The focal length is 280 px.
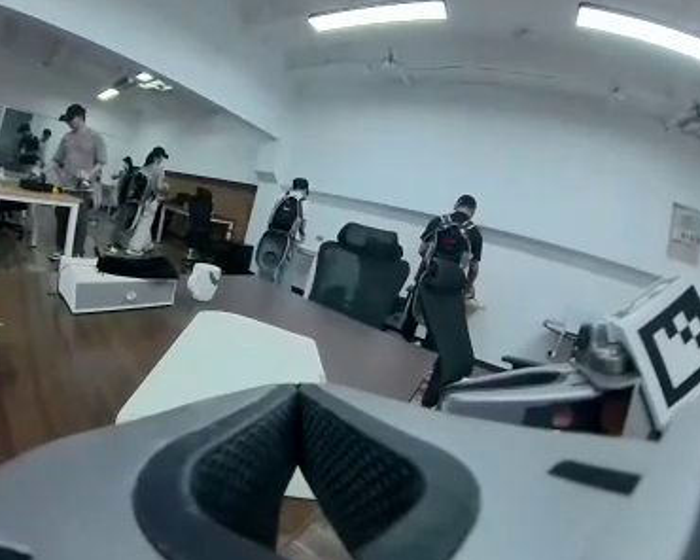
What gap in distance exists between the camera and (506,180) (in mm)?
2739

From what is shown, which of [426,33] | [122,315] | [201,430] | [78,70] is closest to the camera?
[201,430]

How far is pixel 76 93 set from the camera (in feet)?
9.506

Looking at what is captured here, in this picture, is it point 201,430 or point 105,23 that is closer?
point 201,430

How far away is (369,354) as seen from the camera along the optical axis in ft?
2.426

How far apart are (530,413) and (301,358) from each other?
382 millimetres

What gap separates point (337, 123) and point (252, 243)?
202.3 cm

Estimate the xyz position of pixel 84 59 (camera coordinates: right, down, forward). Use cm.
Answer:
(-454.1, -383.2, 272.7)

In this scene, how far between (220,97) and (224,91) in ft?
0.289

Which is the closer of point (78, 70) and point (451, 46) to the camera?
point (451, 46)

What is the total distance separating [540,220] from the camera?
265.7 centimetres

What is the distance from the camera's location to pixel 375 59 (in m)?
2.766

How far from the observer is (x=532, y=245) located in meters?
2.752

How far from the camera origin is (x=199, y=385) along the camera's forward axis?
1.020 ft

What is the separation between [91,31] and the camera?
116.2cm

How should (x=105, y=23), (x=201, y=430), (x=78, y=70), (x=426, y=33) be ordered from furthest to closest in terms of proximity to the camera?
(x=78, y=70), (x=426, y=33), (x=105, y=23), (x=201, y=430)

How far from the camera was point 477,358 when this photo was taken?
118.38 inches

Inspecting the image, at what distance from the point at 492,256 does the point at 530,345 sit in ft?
3.248

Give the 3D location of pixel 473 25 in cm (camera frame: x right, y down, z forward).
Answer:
(129.4, -230.5, 203.4)

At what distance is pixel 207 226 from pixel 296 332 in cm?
312.3

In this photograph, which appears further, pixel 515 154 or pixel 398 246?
pixel 515 154

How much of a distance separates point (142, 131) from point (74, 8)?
3771 mm

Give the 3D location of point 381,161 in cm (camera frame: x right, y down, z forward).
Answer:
(39.8, -136.5, 318.0)
